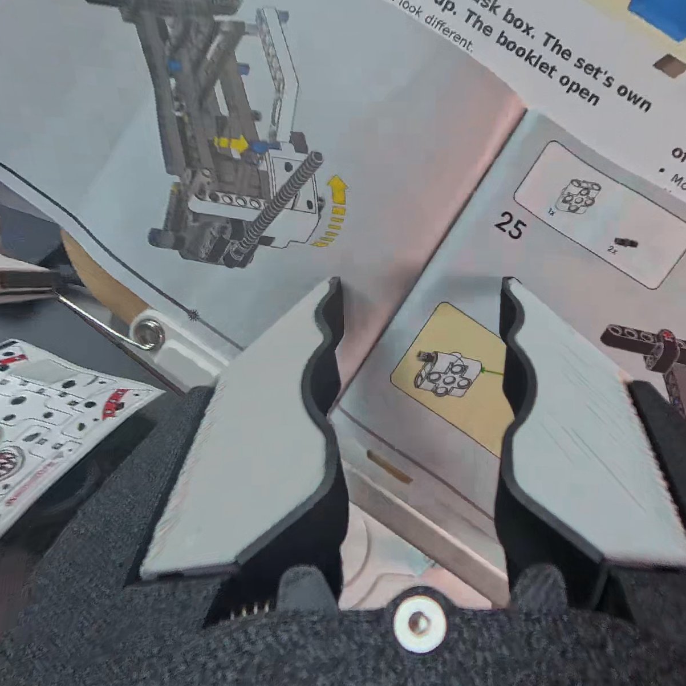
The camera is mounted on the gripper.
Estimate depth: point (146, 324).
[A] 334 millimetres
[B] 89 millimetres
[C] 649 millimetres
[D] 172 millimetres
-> D
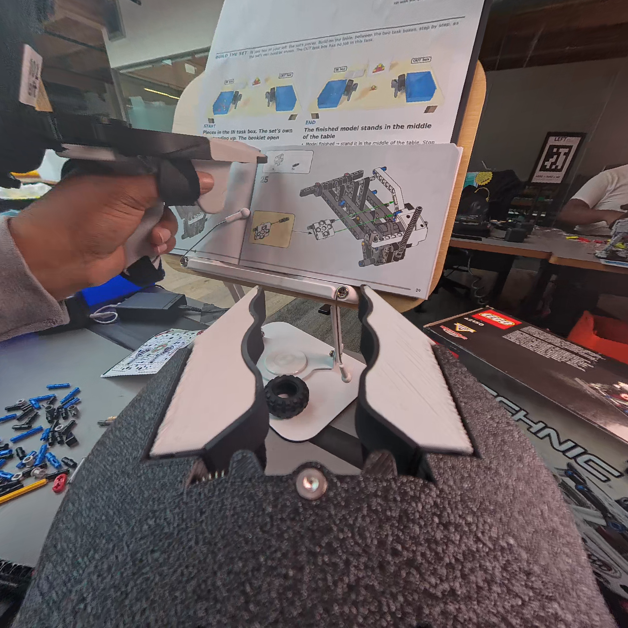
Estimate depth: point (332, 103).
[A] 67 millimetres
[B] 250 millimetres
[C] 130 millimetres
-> B
